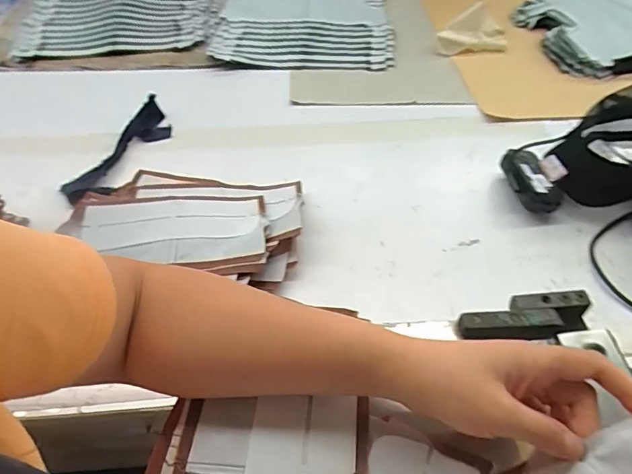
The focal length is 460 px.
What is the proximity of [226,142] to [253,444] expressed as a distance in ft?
1.724

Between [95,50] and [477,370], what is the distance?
0.934 m

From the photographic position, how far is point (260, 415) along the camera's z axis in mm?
322

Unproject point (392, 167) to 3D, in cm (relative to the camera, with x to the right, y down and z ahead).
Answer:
(11.6, -10.5, 69.7)

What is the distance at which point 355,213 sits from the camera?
2.116 feet

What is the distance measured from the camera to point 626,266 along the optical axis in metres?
0.561

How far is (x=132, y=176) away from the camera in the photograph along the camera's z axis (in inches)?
25.54

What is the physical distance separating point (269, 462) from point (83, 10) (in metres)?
1.016

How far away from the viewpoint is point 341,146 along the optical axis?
2.364ft

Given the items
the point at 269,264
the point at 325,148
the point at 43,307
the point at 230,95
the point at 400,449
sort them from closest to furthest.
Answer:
the point at 43,307 → the point at 400,449 → the point at 269,264 → the point at 325,148 → the point at 230,95

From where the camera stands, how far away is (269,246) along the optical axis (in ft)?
1.844

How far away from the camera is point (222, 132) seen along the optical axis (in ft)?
2.501

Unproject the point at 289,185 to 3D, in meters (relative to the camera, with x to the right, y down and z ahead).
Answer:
(-0.037, -0.072, 0.642)

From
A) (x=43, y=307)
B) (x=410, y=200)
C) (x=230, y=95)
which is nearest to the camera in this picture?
(x=43, y=307)

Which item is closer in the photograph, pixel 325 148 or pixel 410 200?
pixel 410 200

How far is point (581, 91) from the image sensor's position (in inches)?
33.73

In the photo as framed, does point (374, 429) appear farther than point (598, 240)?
No

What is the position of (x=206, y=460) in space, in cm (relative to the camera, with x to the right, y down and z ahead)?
(-7.2, 14.7, 30.3)

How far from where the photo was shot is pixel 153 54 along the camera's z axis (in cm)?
89.7

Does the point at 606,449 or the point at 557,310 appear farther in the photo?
the point at 557,310

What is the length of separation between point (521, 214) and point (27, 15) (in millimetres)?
1006

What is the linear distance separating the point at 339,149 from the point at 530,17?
0.545 meters

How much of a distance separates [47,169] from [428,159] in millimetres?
563
